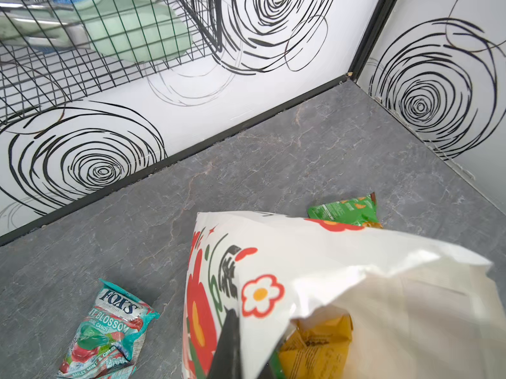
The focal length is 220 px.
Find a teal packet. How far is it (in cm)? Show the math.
Location: (109, 335)
Edges: (77, 328), (138, 355)
Size in the image = √((138 − 77)² + (355 − 328)²) = 67 px
Actual size ≈ 10.0 cm
Depth = focal length × actual size / size in the image = 220 × 10.0 / 67 = 32.8 cm
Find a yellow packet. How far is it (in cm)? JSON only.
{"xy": [313, 353], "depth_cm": 22.1}
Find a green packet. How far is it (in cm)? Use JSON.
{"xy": [355, 211], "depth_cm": 40.2}
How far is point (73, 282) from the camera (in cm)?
41.4
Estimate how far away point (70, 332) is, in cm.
37.8
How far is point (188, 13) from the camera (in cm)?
35.6
